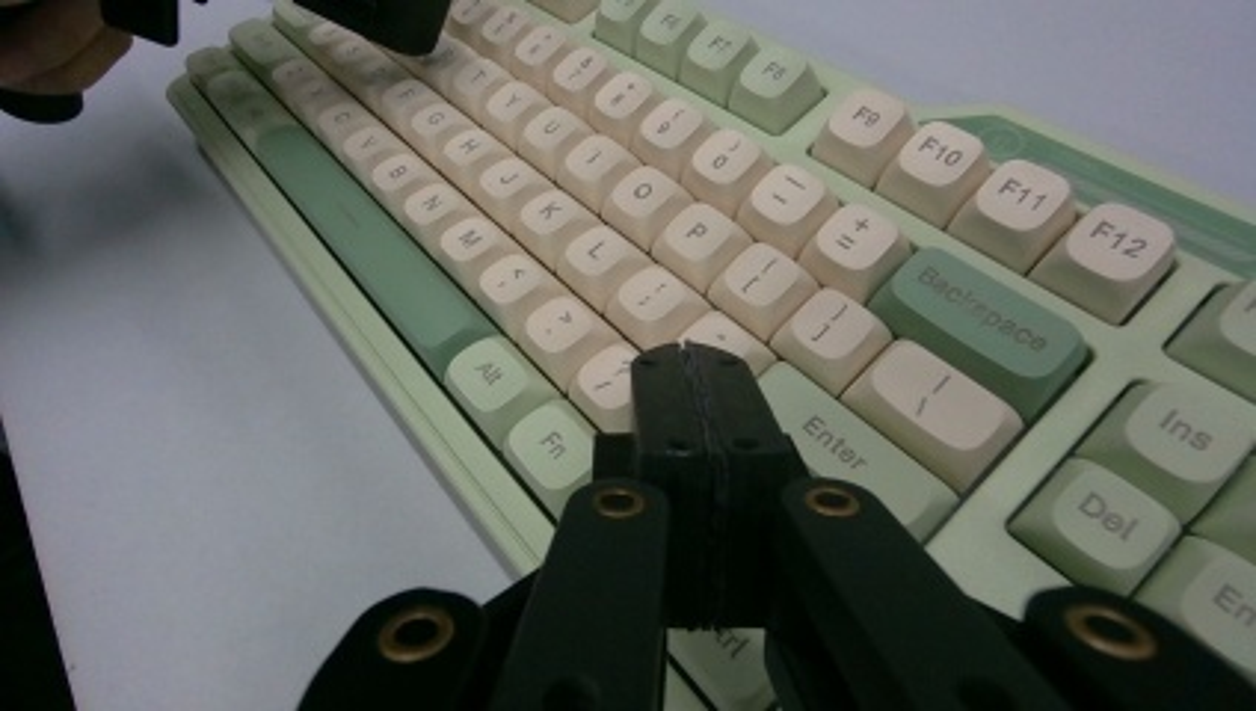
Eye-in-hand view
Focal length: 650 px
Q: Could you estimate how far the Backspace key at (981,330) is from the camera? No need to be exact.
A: 12 cm
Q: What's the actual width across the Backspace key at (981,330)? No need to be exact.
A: 2 cm
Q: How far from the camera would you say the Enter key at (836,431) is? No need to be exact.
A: 12 cm
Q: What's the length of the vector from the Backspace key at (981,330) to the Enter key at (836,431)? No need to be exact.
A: 3 cm
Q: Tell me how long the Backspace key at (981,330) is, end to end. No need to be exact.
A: 4 cm
